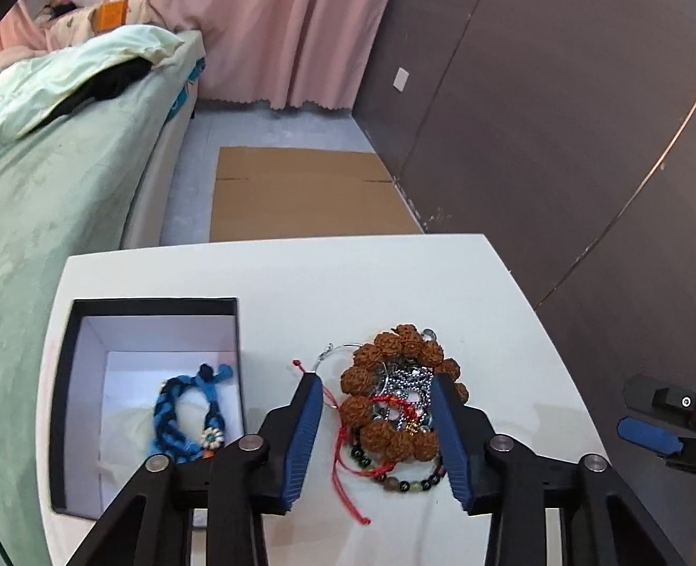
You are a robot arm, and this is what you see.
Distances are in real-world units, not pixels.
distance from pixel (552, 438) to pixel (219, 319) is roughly 10.4 inches
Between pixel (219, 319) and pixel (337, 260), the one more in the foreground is pixel (219, 319).
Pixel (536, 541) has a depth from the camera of 1.5 inches.
